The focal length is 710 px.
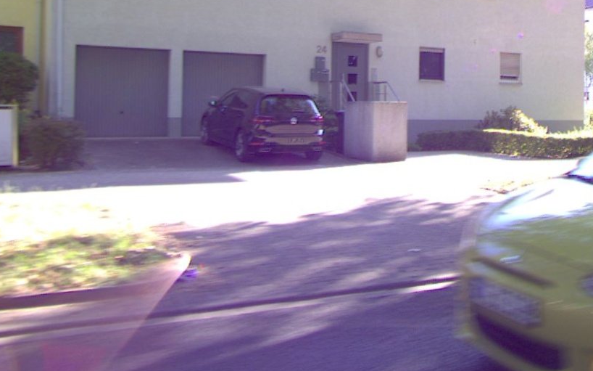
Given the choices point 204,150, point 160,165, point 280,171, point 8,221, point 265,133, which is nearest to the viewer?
point 8,221

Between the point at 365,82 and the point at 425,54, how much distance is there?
234cm

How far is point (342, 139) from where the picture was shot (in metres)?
16.9

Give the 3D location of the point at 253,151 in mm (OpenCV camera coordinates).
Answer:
(-867, -717, 15565)

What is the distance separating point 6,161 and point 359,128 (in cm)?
689

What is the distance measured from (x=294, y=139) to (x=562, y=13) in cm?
1369

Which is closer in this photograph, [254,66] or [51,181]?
[51,181]

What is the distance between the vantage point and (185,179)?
11094mm

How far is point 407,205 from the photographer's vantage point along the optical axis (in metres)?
8.99

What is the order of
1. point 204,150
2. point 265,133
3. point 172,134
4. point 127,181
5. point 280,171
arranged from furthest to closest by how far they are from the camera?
point 172,134
point 204,150
point 265,133
point 280,171
point 127,181

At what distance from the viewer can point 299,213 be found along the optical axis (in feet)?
27.8

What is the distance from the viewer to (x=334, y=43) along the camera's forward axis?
66.8ft

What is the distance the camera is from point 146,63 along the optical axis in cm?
1881

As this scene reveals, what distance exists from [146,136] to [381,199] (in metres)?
9.06

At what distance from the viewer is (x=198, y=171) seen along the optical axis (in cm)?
1223

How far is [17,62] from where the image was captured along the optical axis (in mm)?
17066

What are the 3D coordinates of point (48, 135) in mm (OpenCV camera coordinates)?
(-4187, -884, 13294)

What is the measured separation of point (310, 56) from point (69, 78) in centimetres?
615

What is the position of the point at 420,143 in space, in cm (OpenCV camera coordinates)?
(341, -107, 1930)

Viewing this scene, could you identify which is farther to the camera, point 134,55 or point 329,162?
point 134,55

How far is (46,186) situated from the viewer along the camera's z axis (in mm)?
10703

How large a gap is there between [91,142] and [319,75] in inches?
267
